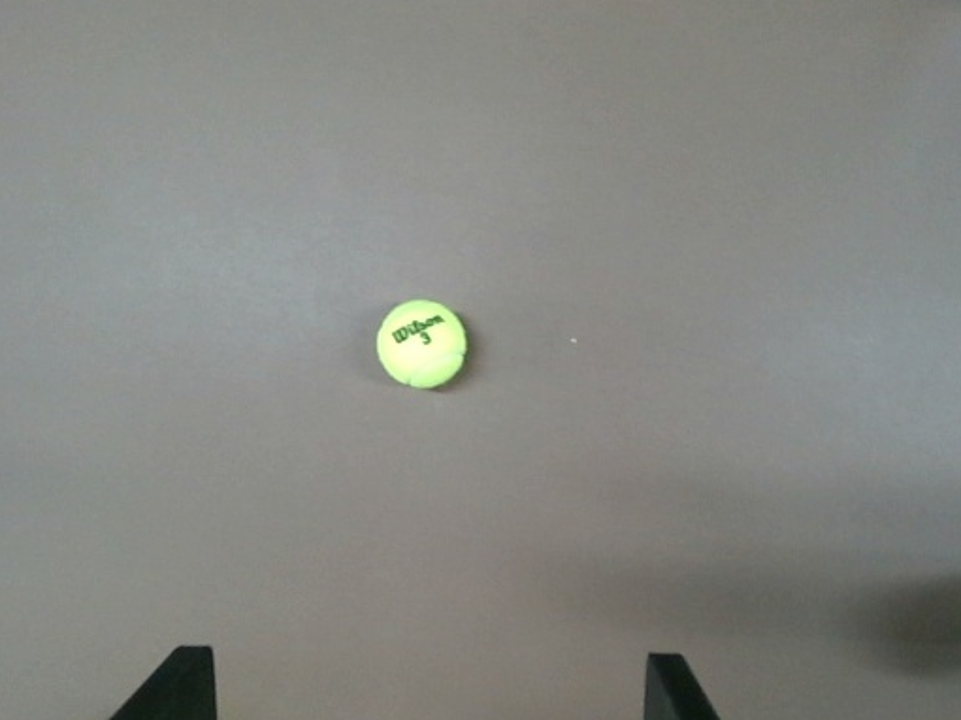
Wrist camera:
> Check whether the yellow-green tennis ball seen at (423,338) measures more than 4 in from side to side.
no
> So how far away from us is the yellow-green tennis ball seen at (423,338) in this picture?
0.551 m
